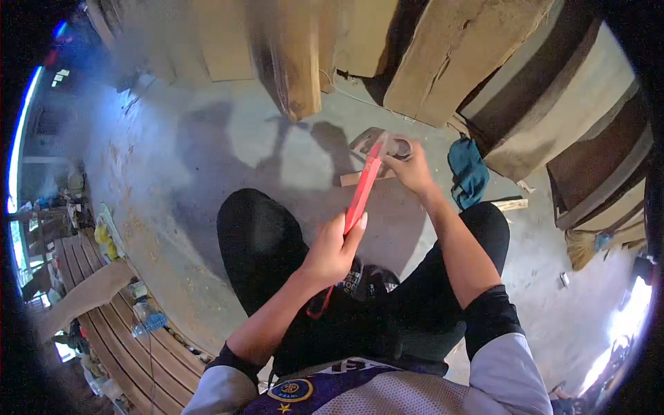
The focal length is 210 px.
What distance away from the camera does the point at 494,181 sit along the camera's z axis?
0.60 m

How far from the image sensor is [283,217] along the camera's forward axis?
41.0 centimetres

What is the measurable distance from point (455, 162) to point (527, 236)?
1.496 feet

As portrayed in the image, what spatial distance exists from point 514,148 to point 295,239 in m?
0.66

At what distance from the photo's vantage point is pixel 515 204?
582 millimetres

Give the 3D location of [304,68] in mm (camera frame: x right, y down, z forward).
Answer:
(-85, -375, 468)

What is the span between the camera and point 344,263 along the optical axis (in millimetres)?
283

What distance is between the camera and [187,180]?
2.623ft

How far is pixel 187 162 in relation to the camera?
0.79 m

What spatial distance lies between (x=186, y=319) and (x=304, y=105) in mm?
1188

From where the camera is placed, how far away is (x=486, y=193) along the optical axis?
0.62 metres

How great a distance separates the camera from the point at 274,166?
0.73m

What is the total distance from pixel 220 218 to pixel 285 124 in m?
0.46

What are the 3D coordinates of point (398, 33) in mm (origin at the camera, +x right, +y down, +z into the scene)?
(155, -451, 384)

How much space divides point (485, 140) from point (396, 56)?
1.262 feet

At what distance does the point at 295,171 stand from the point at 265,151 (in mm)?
140

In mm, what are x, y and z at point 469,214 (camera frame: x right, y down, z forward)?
(273, 7, 381)

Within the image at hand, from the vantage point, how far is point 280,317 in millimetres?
286
